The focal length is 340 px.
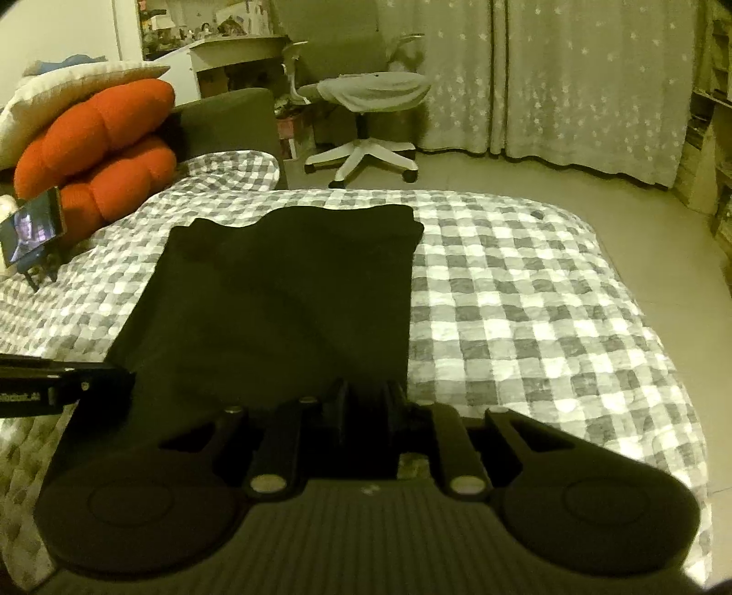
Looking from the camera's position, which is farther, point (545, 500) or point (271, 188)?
point (271, 188)

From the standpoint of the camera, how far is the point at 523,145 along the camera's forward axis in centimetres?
151.1

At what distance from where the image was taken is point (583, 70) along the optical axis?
1.130 meters

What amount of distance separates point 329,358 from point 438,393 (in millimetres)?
64

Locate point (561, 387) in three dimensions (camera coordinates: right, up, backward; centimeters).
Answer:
(11.2, -4.8, -16.9)

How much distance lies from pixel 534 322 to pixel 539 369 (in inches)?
1.59

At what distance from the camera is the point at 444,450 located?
2.64 inches

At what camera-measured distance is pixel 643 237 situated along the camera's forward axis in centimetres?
104.6

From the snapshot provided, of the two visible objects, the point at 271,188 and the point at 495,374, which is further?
the point at 271,188

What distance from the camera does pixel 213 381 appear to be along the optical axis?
0.185 m

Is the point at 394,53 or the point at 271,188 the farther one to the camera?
the point at 394,53

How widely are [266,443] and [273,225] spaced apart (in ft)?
0.821

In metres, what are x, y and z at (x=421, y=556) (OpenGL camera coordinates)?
(0.008, -0.035, -0.037)

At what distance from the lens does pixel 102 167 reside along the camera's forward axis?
0.418m

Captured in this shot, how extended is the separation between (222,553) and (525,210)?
0.373 m

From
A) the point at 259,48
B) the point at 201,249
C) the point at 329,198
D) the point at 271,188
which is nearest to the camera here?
the point at 201,249

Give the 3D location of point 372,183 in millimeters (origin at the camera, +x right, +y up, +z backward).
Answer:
(23, 521, -1401)

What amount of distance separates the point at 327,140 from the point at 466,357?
73.83 inches

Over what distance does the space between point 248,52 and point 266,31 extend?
21.34 inches

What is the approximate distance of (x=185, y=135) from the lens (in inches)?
22.51

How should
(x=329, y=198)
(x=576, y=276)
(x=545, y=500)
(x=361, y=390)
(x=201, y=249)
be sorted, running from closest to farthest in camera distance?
(x=545, y=500) → (x=361, y=390) → (x=576, y=276) → (x=201, y=249) → (x=329, y=198)

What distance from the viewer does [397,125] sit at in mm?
1608

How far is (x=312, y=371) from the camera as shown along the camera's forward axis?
18.6 cm
